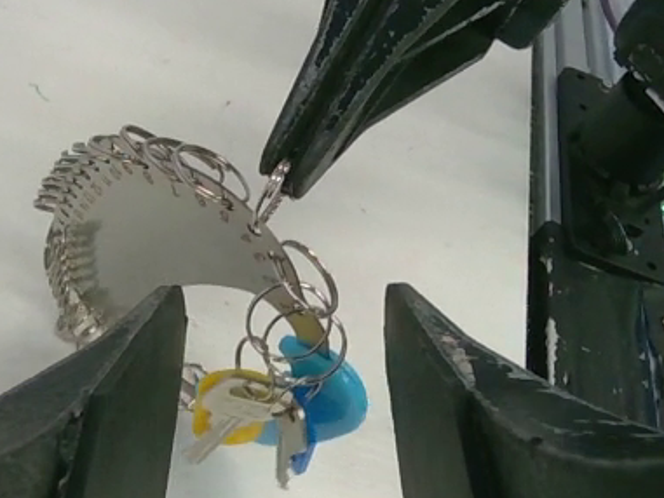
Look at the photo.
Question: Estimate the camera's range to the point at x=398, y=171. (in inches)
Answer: 17.0

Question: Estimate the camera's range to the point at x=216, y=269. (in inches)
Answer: 7.4

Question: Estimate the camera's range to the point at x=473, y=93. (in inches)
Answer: 20.0

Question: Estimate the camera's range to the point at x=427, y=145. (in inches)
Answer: 18.0

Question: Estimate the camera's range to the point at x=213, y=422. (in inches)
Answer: 7.8

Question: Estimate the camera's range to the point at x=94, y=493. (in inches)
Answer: 3.1

